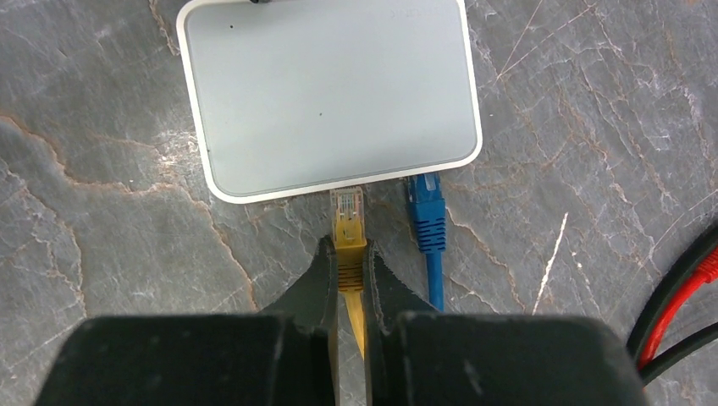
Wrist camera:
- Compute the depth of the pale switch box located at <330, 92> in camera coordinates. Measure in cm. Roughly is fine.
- 13 centimeters
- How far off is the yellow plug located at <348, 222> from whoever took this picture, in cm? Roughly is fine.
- 13 centimeters
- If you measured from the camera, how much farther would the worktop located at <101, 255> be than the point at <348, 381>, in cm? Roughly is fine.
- 4 centimeters
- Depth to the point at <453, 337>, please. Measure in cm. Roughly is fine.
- 3 centimeters
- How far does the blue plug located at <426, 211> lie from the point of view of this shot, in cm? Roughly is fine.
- 15 centimeters
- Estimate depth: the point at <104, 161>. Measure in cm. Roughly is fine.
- 13 centimeters
